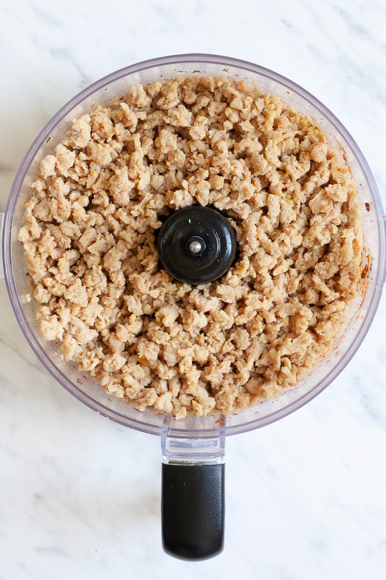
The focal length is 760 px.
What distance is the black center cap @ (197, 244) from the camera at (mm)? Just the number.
401
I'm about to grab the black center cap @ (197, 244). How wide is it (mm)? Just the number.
42
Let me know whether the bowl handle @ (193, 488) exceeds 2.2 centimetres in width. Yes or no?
yes
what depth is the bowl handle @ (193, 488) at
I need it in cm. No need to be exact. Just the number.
41
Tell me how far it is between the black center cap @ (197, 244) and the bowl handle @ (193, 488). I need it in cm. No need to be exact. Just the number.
13
